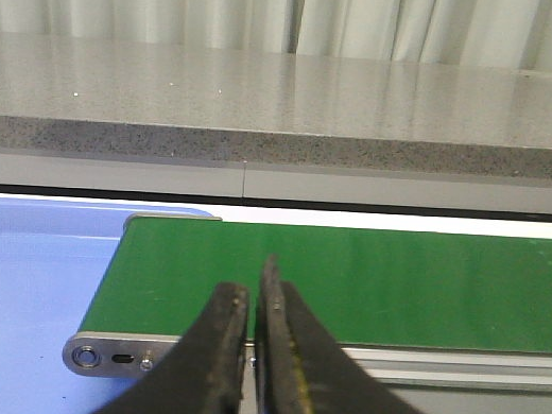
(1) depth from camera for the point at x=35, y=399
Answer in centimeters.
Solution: Around 33.5 cm.
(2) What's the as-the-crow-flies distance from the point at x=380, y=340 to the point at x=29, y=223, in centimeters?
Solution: About 37.6 cm apart.
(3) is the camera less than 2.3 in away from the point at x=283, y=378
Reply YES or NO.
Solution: NO
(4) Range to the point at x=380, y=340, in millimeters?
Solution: It's about 314 mm away.
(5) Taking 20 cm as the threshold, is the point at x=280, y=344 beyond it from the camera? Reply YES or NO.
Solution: NO
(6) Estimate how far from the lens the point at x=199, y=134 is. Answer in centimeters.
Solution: 58.7 cm, roughly.
